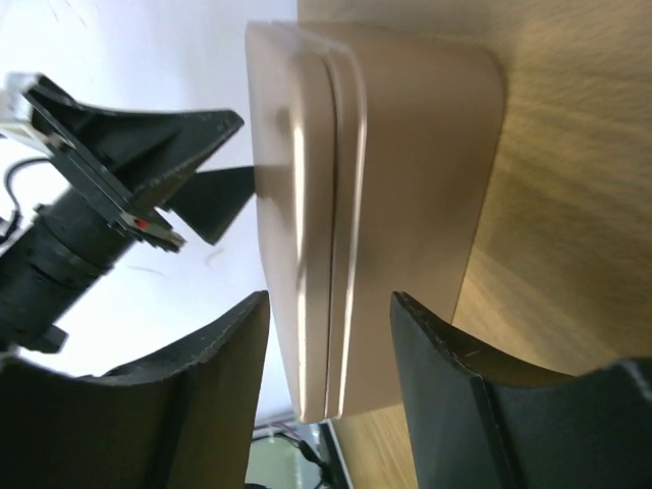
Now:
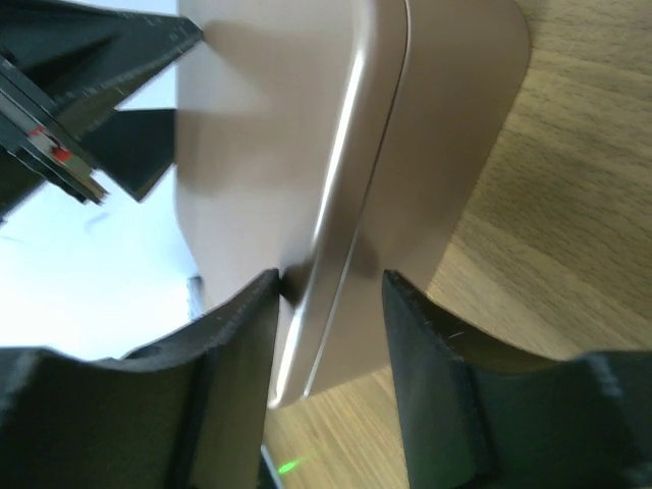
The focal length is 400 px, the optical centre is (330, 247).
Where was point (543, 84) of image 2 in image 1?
[516, 127]
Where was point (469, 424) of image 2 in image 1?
on the gripper
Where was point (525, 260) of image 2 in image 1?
[520, 291]
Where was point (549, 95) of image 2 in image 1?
[522, 135]
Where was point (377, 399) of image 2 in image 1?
hidden
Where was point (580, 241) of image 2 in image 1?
[558, 274]
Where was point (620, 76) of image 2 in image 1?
[571, 117]
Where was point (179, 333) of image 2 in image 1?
on the gripper
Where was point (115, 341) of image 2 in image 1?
hidden
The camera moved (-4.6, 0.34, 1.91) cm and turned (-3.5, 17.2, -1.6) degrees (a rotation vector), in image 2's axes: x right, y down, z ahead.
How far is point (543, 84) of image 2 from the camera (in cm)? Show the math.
In image 1: (516, 127)
Lens distortion: small
With the camera's turn undone = (516, 127) rotated by (3.5, -17.2, 1.6) degrees = (390, 115)
Parallax in x = 390 - 543 = -153 px
Pixels from centre = 390 - 330 = 60 px
Depth = (focal length * move right - pixels from centre * move ahead) / parallax = (400 * (-4.6) - 60 * 1.91) / (-153) = (-1840 - 114.6) / (-153) = -1954.6 / (-153) = 12.8 cm
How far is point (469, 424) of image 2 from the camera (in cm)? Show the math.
In image 1: it moves with the camera, so can't triangulate
Depth ~ 5.8 cm
